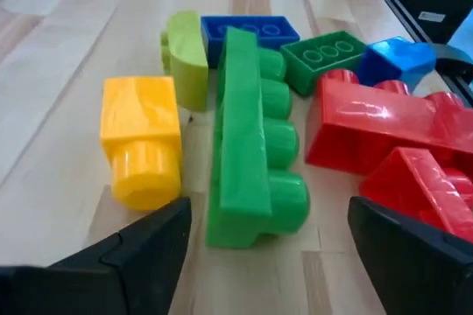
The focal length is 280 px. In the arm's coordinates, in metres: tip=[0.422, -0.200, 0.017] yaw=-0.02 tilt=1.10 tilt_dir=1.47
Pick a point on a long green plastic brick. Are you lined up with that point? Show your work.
Long green plastic brick: pixel (259, 195)
Spot straight below the gripper: (275, 209)
Offset right in the image ≈ -0.008 m
Offset up in the image ≈ -0.004 m
Image right, in the arm's axes = (cos(yaw), sin(yaw)) = (cos(-0.02), sin(-0.02)) = (1.000, -0.020)
Image up, in the arm's axes = (-sin(yaw), cos(yaw)) = (0.020, 1.000)
Move = offset right * image right + offset up * image up = -0.008 * (1.000, -0.020) + (-0.004) * (0.020, 1.000) = (-0.008, -0.004) m
New position = tip + move = (0.422, -0.200) + (-0.008, -0.004) = (0.414, -0.204) m
Length of the move = sqrt((-0.008)^2 + (-0.004)^2) = 0.009 m
Lined up (within 0.02 m)? 0.009 < 0.02, so yes
